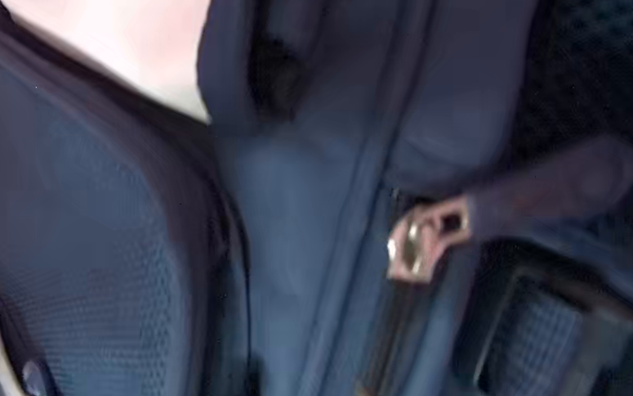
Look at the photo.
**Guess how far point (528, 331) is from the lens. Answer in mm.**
120 mm, roughly.

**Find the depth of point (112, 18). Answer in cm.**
Around 12.1 cm.

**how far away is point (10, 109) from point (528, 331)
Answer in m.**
Looks like 0.145 m.

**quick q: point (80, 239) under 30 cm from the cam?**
yes

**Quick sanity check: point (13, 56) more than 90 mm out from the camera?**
yes

